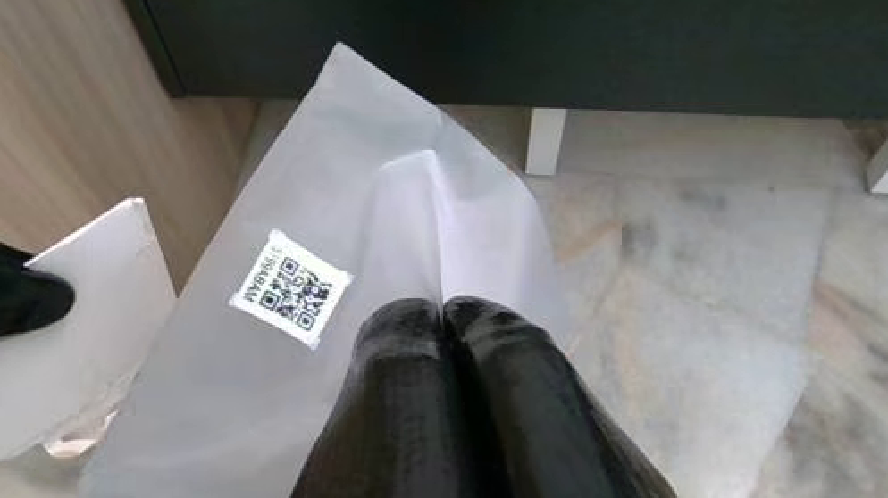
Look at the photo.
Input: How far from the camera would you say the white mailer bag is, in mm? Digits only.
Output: 116
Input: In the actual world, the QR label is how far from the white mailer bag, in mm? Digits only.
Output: 23
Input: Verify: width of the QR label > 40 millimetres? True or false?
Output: false
